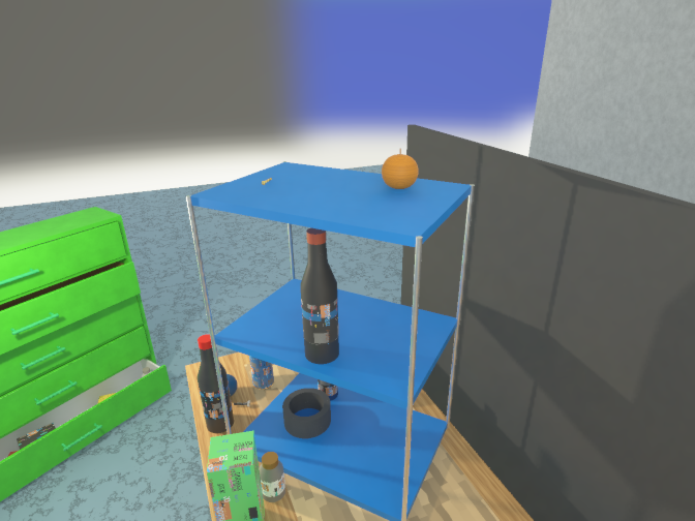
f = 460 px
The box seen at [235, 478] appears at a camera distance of 71.5 cm.
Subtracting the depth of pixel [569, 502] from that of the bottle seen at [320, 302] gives -18.6 cm.
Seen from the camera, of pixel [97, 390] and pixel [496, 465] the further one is pixel [97, 390].
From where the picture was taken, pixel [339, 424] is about 101.7 cm away.
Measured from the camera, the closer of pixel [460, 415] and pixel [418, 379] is pixel [418, 379].
